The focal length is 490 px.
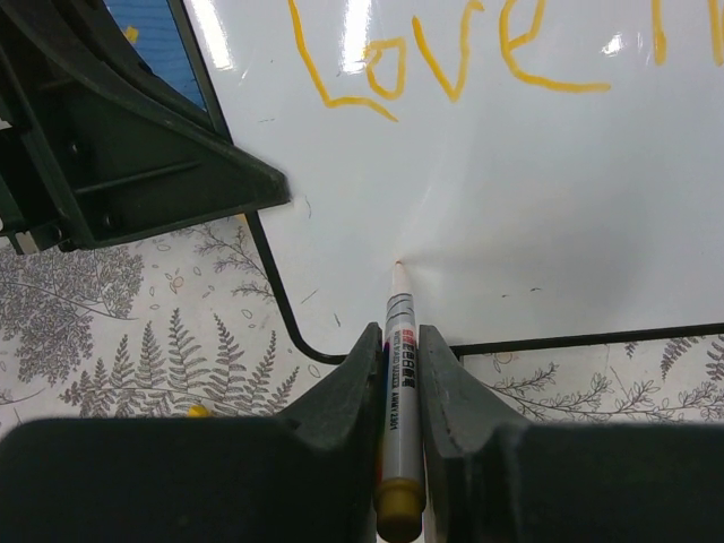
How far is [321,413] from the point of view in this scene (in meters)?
0.083

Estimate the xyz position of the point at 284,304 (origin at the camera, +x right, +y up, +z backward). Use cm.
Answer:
(-3.7, -1.6, -24.1)

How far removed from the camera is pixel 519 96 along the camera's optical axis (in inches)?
6.77

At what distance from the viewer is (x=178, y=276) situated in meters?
0.332

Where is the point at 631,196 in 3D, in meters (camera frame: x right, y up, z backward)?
(0.105, 0.029, -0.181)

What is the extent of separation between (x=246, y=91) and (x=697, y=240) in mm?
187

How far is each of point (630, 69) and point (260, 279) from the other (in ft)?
0.755

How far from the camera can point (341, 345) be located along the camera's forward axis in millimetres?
243

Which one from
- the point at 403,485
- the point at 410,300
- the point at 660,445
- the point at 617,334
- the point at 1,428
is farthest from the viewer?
the point at 1,428

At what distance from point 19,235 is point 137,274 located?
153 millimetres

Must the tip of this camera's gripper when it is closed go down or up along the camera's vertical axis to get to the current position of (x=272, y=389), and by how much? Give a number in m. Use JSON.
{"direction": "down", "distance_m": 0.046}

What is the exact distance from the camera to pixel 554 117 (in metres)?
0.172

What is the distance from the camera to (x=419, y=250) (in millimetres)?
211

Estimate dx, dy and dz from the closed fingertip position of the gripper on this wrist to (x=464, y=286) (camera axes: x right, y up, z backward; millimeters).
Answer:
(33, 13, -67)

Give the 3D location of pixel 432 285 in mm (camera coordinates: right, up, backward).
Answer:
(32, -6, -218)

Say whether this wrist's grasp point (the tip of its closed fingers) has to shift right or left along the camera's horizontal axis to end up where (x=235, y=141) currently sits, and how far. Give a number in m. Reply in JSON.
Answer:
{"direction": "left", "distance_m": 0.064}

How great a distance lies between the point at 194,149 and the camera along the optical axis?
0.656 feet

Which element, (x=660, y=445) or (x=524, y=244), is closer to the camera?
(x=660, y=445)

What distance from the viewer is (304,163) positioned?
0.202 m

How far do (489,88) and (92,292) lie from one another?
0.977 ft

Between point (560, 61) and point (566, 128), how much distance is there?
0.023 meters

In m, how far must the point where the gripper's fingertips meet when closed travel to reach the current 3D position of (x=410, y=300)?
0.022

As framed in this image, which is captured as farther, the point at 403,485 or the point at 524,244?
the point at 524,244

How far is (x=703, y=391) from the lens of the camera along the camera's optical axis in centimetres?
21.6

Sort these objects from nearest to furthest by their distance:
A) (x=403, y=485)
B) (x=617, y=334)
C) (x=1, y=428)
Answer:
(x=403, y=485) < (x=617, y=334) < (x=1, y=428)

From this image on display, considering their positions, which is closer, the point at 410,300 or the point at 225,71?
the point at 410,300

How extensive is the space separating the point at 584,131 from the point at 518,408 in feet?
0.447
